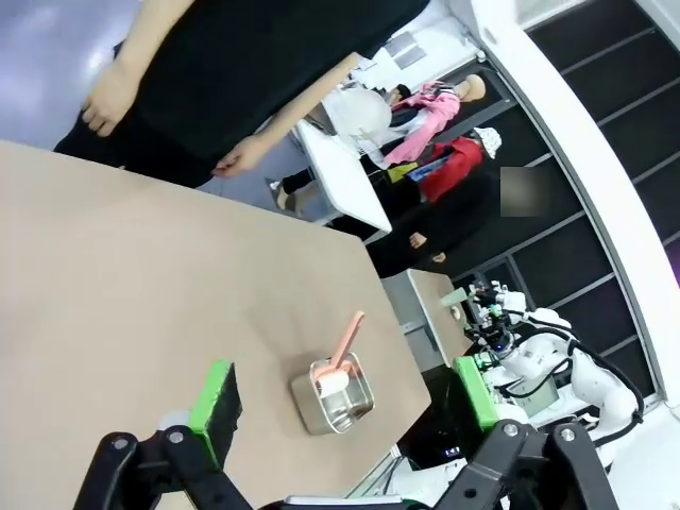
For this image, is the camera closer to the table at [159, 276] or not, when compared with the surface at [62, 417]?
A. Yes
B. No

B. No

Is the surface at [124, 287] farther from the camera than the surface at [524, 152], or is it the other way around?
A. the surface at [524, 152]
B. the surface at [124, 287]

A. the surface at [524, 152]

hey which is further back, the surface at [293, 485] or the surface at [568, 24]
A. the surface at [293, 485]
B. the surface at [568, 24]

B. the surface at [568, 24]

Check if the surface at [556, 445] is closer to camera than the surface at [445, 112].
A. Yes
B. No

A. Yes

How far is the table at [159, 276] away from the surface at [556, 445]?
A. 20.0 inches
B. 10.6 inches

A. 20.0 inches

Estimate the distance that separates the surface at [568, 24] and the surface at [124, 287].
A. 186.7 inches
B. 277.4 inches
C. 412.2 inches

A. 186.7 inches

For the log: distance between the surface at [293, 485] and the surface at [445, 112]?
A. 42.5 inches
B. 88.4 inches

B. 88.4 inches

